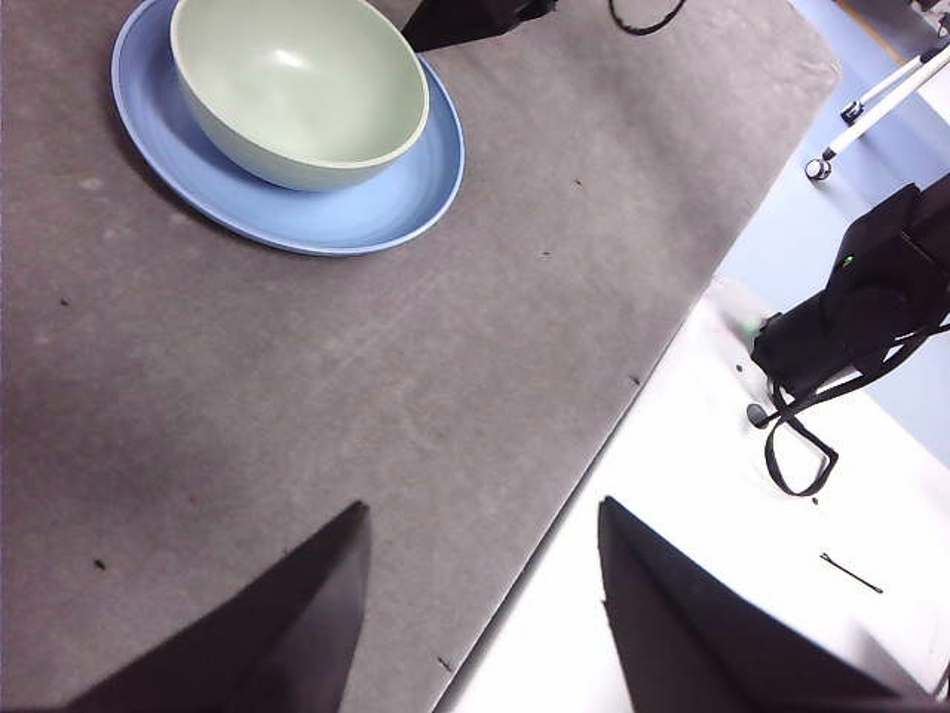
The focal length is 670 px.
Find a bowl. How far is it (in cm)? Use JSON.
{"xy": [308, 89], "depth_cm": 42.9}
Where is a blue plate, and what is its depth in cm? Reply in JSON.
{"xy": [377, 214], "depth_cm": 41.1}
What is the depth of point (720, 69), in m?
0.677
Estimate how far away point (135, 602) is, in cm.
28.0
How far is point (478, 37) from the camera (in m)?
0.448
